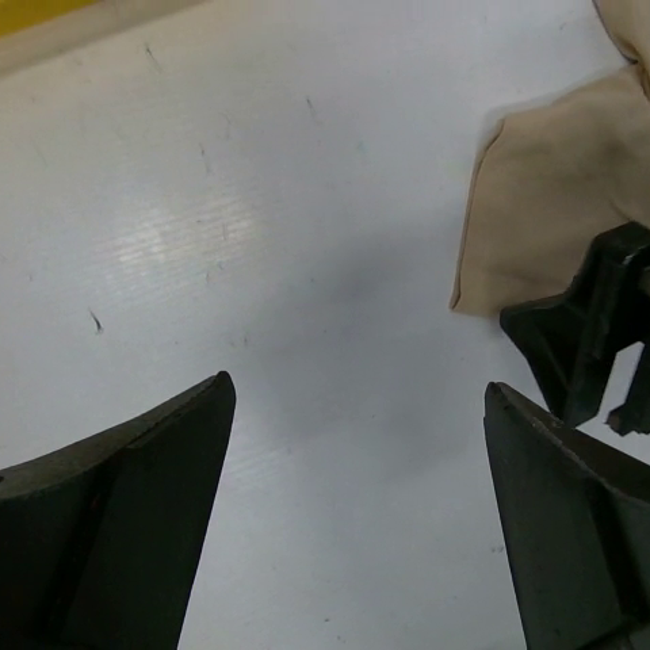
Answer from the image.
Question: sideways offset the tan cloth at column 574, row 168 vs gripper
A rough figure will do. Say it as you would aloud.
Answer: Right by one hundred twenty-five millimetres

